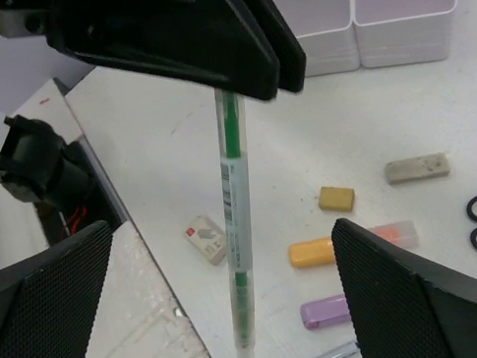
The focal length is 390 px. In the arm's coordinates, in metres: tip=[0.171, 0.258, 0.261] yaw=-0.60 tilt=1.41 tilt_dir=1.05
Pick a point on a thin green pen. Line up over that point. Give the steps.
Thin green pen: pixel (229, 103)
Where the gripper would land: (344, 316)
Error right in the image ~ 0.018 m (as if seen from straight overhead; perspective puts the point's pixel left of the landing spot)
Error up in the image ~ 0.028 m
Image right, in the arm's axes = (cos(yaw), sin(yaw)) = (cos(-0.60), sin(-0.60)) = (0.825, -0.565)
Image up, in the arm's axes = (-sin(yaw), cos(yaw)) = (0.565, 0.825)
Move = error right * image right + error up * image up = 0.018 * (0.825, -0.565) + 0.028 * (0.565, 0.825) = (0.031, 0.013) m
Target = tip + move = (0.171, 0.258) + (0.031, 0.013) = (0.202, 0.271) m
Distance to move = sqrt(0.031**2 + 0.013**2) = 0.034 m
Lined up to begin with (within 0.02 m)? 0.034 >= 0.02, so no
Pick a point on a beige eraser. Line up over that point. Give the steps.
Beige eraser: pixel (336, 199)
Where the gripper would land: (344, 316)
Error right in the image ~ 0.011 m (as if seen from straight overhead; perspective puts the point's pixel left of the landing spot)
Error up in the image ~ 0.109 m
Image right, in the arm's axes = (cos(yaw), sin(yaw)) = (cos(-0.60), sin(-0.60)) = (0.825, -0.565)
Image up, in the arm's axes = (-sin(yaw), cos(yaw)) = (0.565, 0.825)
Move = error right * image right + error up * image up = 0.011 * (0.825, -0.565) + 0.109 * (0.565, 0.825) = (0.071, 0.084) m
Target = tip + move = (0.171, 0.258) + (0.071, 0.084) = (0.242, 0.342) m
Distance to move = sqrt(0.071**2 + 0.084**2) = 0.110 m
Lined up to begin with (within 0.02 m)? 0.110 >= 0.02, so no
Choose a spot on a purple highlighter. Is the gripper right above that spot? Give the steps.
Purple highlighter: pixel (321, 314)
Where the gripper would land: (344, 316)
Error right in the image ~ -0.017 m
Error up in the image ~ 0.002 m
Image right, in the arm's axes = (cos(yaw), sin(yaw)) = (cos(-0.60), sin(-0.60)) = (0.825, -0.565)
Image up, in the arm's axes = (-sin(yaw), cos(yaw)) = (0.565, 0.825)
Move = error right * image right + error up * image up = -0.017 * (0.825, -0.565) + 0.002 * (0.565, 0.825) = (-0.013, 0.011) m
Target = tip + move = (0.171, 0.258) + (-0.013, 0.011) = (0.158, 0.269) m
Distance to move = sqrt((-0.013)**2 + 0.011**2) = 0.017 m
Lined up (within 0.02 m)? 0.017 < 0.02, so yes
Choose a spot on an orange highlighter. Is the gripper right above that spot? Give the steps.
Orange highlighter: pixel (310, 253)
Where the gripper would land: (344, 316)
Error right in the image ~ -0.020 m
Error up in the image ~ 0.058 m
Image right, in the arm's axes = (cos(yaw), sin(yaw)) = (cos(-0.60), sin(-0.60)) = (0.825, -0.565)
Image up, in the arm's axes = (-sin(yaw), cos(yaw)) = (0.565, 0.825)
Move = error right * image right + error up * image up = -0.020 * (0.825, -0.565) + 0.058 * (0.565, 0.825) = (0.016, 0.059) m
Target = tip + move = (0.171, 0.258) + (0.016, 0.059) = (0.187, 0.317) m
Distance to move = sqrt(0.016**2 + 0.059**2) = 0.061 m
Lined up (within 0.02 m)? 0.061 >= 0.02, so no
